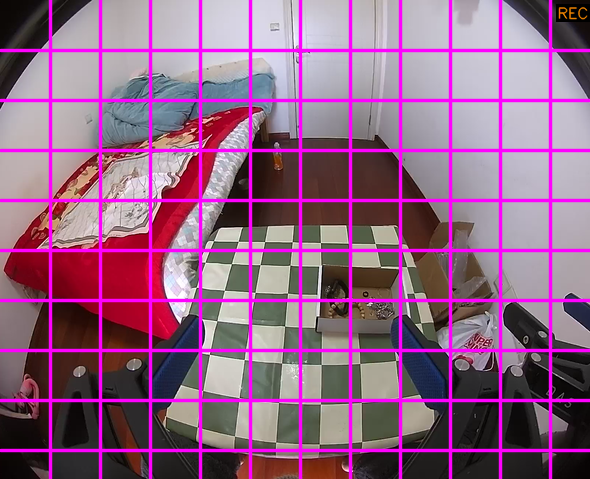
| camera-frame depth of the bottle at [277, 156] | 176cm |
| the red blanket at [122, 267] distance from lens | 51cm |
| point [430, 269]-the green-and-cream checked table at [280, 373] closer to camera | the green-and-cream checked table at [280, 373] |
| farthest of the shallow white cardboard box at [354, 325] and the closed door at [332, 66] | the closed door |
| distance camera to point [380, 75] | 176cm |
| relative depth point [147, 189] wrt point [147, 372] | 75cm |
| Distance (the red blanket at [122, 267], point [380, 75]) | 256cm |
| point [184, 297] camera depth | 54cm |
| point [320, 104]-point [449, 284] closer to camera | point [449, 284] |
